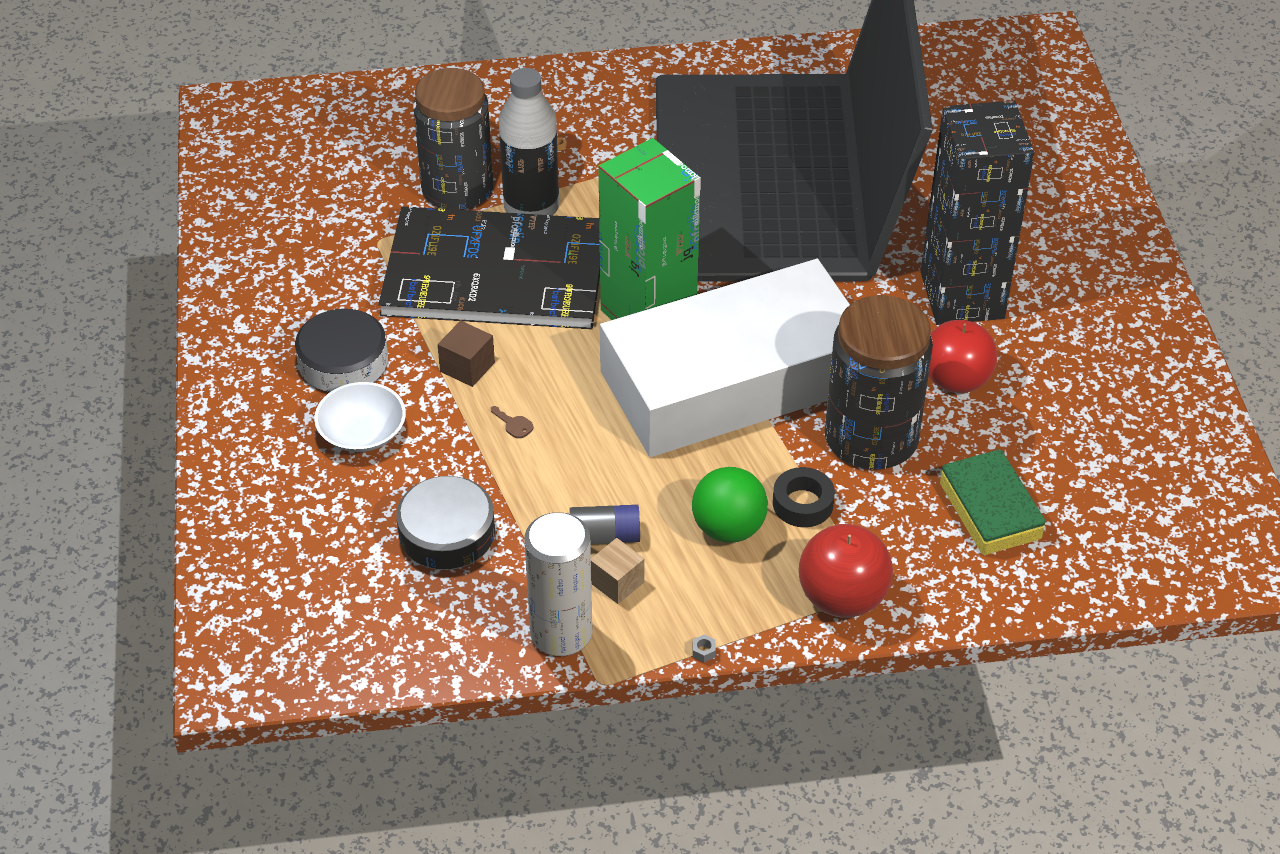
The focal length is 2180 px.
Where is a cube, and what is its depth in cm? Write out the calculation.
Location: (466, 353)
Endpoints: (440, 341), (491, 365)
Size in the image = sqrt((491 - 440)^2 + (365 - 341)^2) = 56 px
True size: about 5.4 cm
Distance = focal length * true size / size in the image = 2180 * 5.4 / 56 = 210.2 cm
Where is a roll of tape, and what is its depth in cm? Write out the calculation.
Location: (805, 483)
Endpoints: (773, 497), (834, 497)
Size in the image = 834 - 773 = 61 px
True size: about 5.4 cm
Distance = focal length * true size / size in the image = 2180 * 5.4 / 61 = 193.0 cm
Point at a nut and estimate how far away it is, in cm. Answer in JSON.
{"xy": [707, 643], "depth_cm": 184.5}
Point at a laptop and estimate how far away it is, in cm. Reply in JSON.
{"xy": [803, 154], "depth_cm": 225.2}
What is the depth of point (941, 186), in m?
2.03
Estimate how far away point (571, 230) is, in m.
2.17
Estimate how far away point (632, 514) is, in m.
1.90
